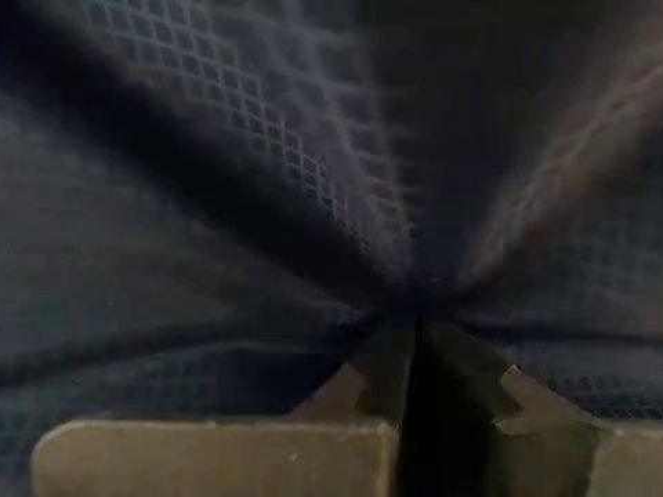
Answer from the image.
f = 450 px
**Question:** What's the distance to the spot at [550, 409] from the camera position?
A: 5.8 centimeters
B: 15.5 centimeters
C: 3.5 centimeters
D: 9.5 centimeters
**Answer:** A

**Question:** Depth estimate for the spot at [350, 293], please.
A: 23.1 centimeters
B: 10.6 centimeters
**Answer:** B

**Question:** Estimate the camera's range to the spot at [62, 332].
A: 17.8 centimeters
B: 10.5 centimeters
**Answer:** B

